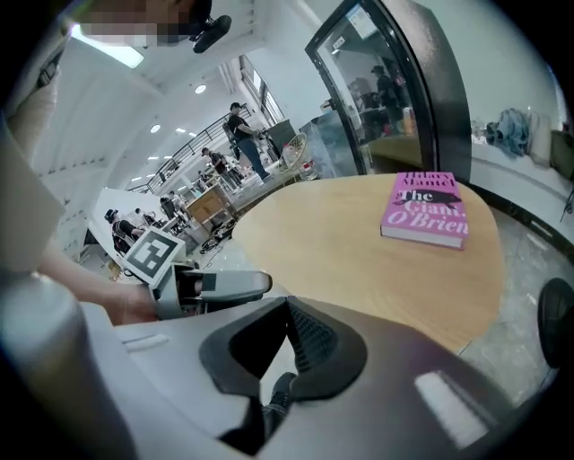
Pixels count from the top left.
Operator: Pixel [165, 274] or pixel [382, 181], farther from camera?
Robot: Pixel [382, 181].
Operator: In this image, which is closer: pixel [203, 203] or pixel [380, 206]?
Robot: Pixel [380, 206].
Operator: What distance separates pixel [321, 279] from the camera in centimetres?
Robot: 24.8 cm.
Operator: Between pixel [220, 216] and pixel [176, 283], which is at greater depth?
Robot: Pixel [220, 216].
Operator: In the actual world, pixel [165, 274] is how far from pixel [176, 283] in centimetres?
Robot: 1.5 cm.
